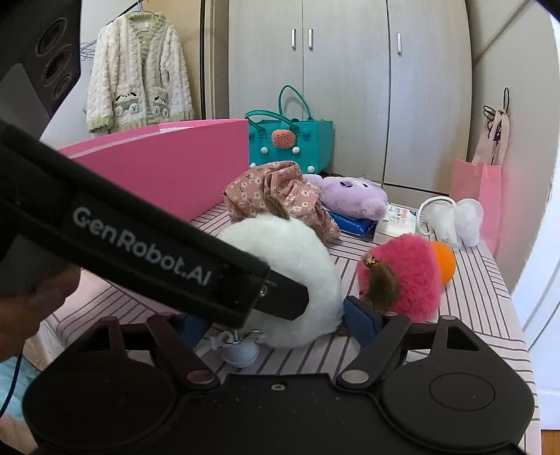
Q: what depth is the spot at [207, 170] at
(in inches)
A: Maybe 12.1 inches.
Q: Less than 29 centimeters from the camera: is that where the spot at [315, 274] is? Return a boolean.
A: true
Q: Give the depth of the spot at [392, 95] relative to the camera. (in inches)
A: Depth: 32.2 inches.
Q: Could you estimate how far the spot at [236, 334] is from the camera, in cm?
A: I'd say 13.2 centimeters.
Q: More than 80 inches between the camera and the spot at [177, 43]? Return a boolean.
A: false
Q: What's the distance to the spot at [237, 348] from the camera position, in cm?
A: It's about 12.9 centimeters away.
